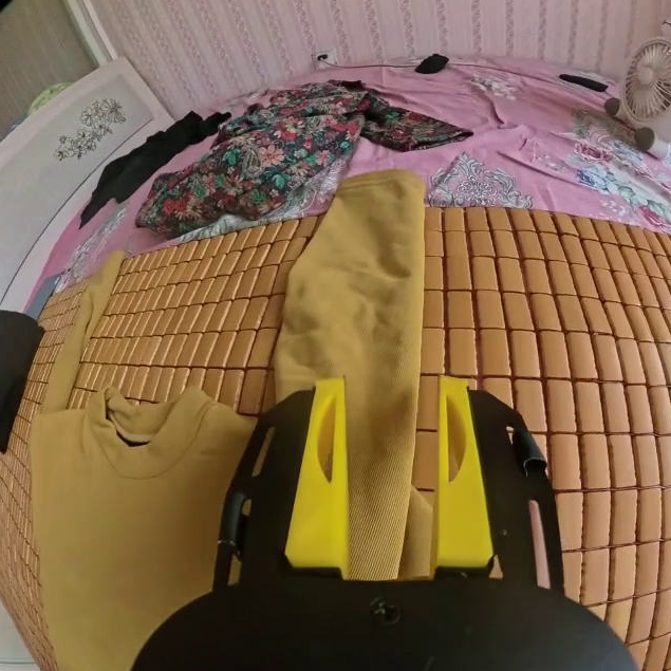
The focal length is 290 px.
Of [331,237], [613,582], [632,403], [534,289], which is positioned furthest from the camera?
[331,237]

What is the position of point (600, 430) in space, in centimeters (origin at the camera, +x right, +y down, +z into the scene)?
(16.4, 5.5, 12.8)

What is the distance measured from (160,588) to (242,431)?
152 mm

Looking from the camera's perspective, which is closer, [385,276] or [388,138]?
[385,276]

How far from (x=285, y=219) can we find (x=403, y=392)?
0.250 meters

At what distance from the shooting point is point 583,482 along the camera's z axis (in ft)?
0.385

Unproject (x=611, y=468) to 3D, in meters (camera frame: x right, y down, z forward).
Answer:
(0.165, 0.076, 0.114)

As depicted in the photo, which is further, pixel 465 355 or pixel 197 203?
pixel 197 203

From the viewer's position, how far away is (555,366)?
15.9 cm

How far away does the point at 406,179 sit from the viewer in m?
0.283

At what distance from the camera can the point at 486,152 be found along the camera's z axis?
12.12 inches

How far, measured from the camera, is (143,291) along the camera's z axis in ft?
1.179

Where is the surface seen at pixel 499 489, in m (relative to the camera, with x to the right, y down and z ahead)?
(0.041, 0.038, 0.060)

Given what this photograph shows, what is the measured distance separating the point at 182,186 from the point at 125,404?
0.290 metres

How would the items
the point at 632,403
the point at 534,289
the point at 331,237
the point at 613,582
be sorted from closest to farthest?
the point at 613,582, the point at 632,403, the point at 534,289, the point at 331,237

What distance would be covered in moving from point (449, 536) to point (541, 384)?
150 millimetres

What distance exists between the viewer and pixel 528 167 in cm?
27.8

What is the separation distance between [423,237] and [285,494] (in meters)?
0.234

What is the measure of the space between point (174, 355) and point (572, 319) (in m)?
0.344

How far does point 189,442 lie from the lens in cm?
20.6

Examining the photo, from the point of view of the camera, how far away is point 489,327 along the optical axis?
18.8 centimetres

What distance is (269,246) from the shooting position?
12.20 inches
